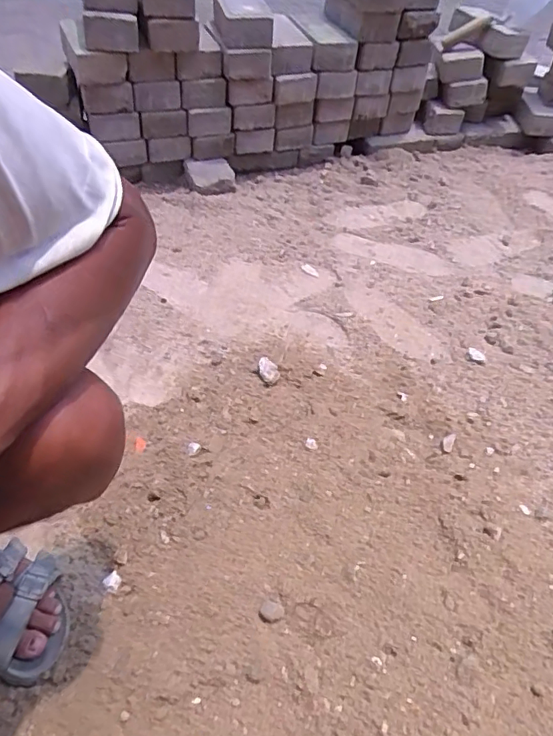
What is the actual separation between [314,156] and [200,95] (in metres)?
0.343

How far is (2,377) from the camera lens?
0.942ft

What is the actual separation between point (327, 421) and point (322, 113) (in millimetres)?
849

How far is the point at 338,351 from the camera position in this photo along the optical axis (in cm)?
97.0

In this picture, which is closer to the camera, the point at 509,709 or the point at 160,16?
the point at 509,709

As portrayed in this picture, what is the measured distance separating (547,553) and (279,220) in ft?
2.824

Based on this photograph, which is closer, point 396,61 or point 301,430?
point 301,430

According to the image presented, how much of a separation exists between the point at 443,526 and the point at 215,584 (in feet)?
1.047

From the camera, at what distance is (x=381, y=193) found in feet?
4.427

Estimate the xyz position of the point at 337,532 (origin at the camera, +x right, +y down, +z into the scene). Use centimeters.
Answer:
(8.2, 22.2, 72.1)

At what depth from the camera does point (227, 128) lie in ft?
4.073

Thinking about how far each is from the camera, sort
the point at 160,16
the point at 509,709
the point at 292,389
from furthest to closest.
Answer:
the point at 160,16 → the point at 292,389 → the point at 509,709

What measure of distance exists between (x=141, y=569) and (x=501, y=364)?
27.06 inches

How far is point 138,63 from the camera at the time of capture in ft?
3.612

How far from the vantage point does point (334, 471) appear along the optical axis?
78.6cm

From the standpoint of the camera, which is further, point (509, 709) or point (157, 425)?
point (157, 425)

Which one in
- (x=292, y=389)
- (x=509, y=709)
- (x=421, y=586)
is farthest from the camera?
(x=292, y=389)

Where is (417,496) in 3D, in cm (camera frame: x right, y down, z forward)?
(20.1, 18.3, 76.1)

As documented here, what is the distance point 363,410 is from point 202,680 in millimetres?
458

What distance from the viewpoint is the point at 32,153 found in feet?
0.873

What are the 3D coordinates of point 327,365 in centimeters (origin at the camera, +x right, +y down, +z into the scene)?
(9.0, -0.4, 93.3)

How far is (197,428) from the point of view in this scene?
0.779 meters

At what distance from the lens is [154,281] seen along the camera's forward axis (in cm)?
106.2
